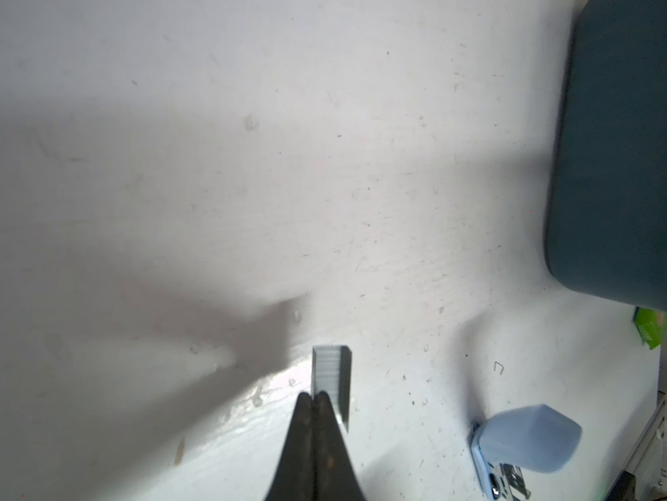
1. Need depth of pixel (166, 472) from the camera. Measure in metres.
The depth is 0.089m.
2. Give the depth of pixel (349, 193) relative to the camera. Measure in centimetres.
Approximately 11.7cm.
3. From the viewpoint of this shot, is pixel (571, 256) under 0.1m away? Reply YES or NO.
NO.
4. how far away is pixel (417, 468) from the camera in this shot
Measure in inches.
The depth is 6.4in.
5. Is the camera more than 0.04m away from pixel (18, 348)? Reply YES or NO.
YES.
